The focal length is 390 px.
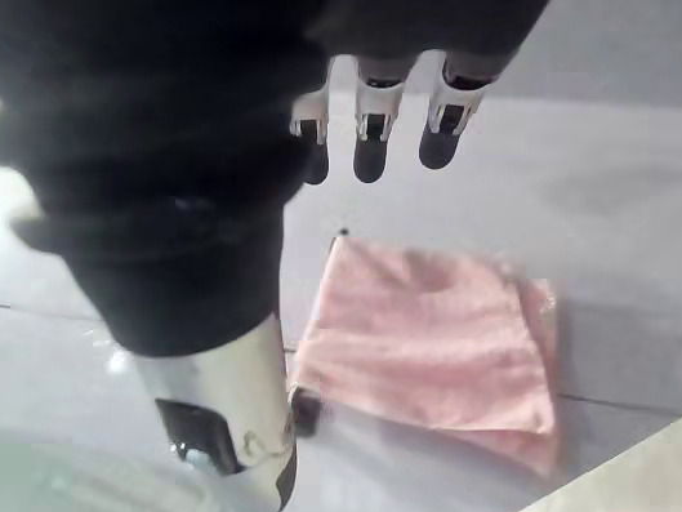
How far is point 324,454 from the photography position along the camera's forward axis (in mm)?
485

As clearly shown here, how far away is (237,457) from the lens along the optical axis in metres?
0.064

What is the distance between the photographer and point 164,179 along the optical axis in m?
0.046

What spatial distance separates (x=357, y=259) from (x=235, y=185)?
0.571 metres

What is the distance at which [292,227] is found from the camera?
749 millimetres

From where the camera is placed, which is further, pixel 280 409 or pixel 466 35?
pixel 466 35

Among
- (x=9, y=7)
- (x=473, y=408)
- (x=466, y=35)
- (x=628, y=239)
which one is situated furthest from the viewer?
(x=628, y=239)

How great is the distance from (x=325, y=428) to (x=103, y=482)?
11.77 inches

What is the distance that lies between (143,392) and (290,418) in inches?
22.62

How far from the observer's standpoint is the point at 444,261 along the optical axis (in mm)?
645

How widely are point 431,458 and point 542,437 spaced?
12.9 centimetres

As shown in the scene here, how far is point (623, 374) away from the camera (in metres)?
0.543

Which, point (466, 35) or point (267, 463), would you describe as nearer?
point (267, 463)

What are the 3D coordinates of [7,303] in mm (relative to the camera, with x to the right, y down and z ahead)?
(-597, 85, 643)

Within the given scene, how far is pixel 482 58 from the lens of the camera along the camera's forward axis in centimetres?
11.9

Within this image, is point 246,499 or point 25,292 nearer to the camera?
point 246,499

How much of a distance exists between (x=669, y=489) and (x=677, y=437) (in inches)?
0.85

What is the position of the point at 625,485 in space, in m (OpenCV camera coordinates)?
(0.137, 0.110, 0.191)

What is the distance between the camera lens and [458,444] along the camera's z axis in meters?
0.488

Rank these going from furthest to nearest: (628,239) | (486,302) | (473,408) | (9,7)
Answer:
(628,239) → (486,302) → (473,408) → (9,7)

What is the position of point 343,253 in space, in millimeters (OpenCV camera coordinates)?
(3, -5, 626)

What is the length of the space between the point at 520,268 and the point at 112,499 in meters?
0.680

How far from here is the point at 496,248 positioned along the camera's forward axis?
690mm
